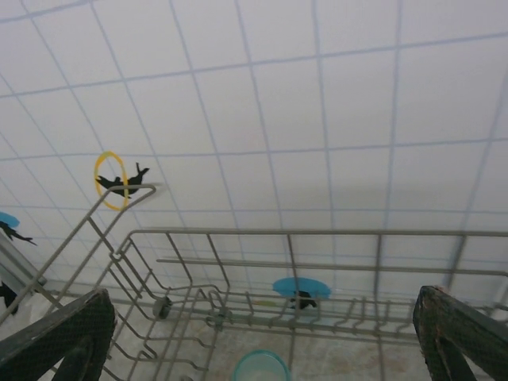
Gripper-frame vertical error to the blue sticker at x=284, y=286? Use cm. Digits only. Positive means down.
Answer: 27
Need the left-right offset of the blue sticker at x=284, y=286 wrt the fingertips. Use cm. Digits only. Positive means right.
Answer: 4
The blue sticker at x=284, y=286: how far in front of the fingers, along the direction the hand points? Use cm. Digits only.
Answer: 30
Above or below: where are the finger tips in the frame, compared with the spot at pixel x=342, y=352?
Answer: above
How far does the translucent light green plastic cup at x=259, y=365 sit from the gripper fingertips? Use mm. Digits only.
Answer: 232
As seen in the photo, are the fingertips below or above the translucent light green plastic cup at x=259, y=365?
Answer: above
